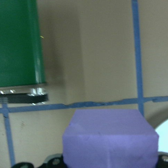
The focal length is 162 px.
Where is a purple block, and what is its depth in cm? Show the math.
Position in the image: (110, 141)
Edge pixels: (62, 138), (158, 138)
Size in the image = 158 - 62 = 96 px
Physical size: about 6.5 cm
Distance from the camera = focal length * physical size / size in the image = 162 * 6.5 / 96 = 11.0 cm
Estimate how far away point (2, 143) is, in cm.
33.3
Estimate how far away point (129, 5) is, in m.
0.288
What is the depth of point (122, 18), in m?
0.290
